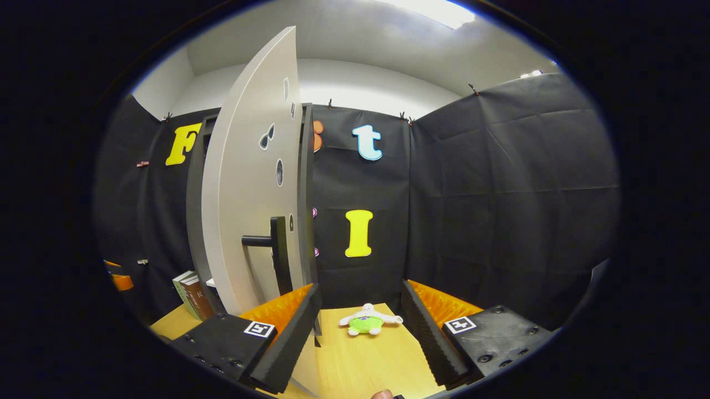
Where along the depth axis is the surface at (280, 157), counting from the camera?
9.7 inches

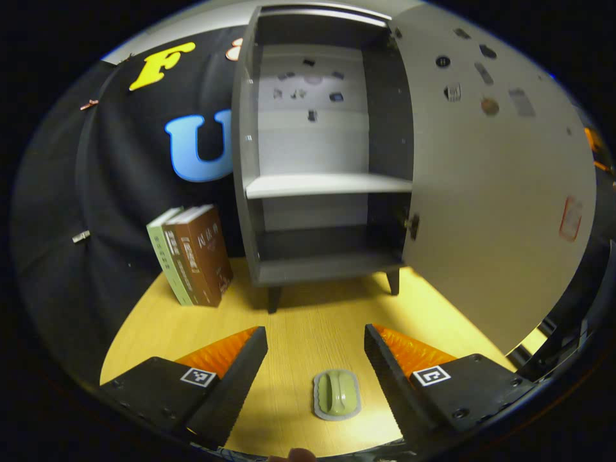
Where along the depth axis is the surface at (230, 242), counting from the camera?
30.8 inches

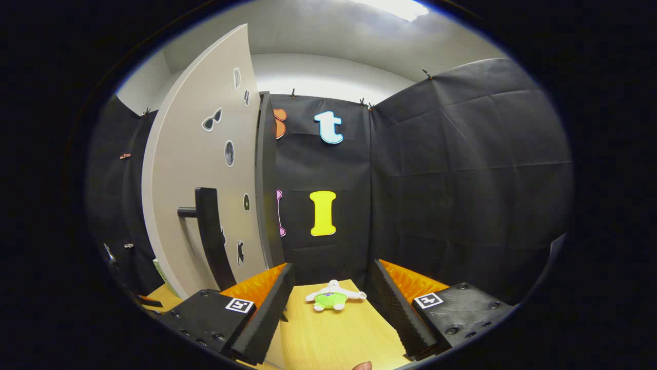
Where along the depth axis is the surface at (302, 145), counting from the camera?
34.2 inches

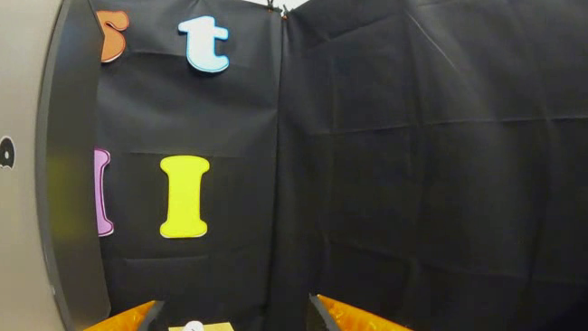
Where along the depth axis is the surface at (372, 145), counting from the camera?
27.8 inches

